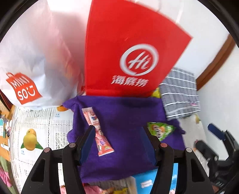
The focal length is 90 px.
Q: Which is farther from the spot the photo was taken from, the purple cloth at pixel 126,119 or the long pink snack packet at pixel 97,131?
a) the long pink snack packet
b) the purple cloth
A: b)
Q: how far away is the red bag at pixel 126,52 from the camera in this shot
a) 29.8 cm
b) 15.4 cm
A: b)
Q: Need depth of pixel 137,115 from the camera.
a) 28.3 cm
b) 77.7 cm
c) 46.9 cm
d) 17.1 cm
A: a)
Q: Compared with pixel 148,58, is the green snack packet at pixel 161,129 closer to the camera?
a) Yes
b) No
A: b)
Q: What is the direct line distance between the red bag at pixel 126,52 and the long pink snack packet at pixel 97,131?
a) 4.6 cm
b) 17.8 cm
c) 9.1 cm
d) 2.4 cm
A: b)
